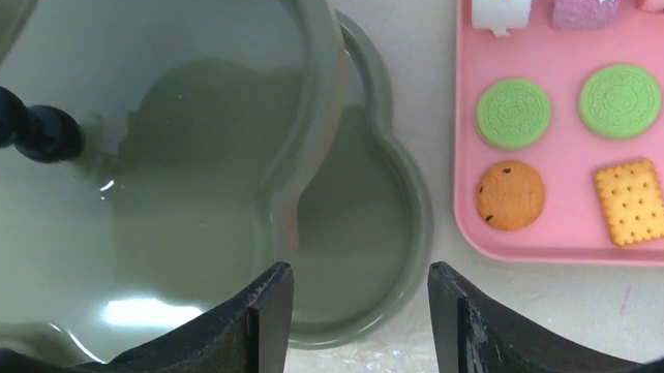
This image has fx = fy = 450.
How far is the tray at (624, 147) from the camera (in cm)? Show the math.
True size ≈ 16.2 cm
Opposite edges: (624, 2), (624, 263)
Apparent size = 263 − 2 = 261 px
Depth = focal length × true size / apparent size = 450 × 16.2 / 261 = 27.9 cm
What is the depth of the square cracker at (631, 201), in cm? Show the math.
True size ≈ 4.5 cm
Opposite edges: (621, 165), (643, 240)
Apparent size = √((643 − 621)² + (240 − 165)²) = 78 px
Depth = focal length × true size / apparent size = 450 × 4.5 / 78 = 26.0 cm
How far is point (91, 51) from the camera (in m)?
0.20
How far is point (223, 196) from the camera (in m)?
0.19
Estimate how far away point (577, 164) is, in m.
0.28
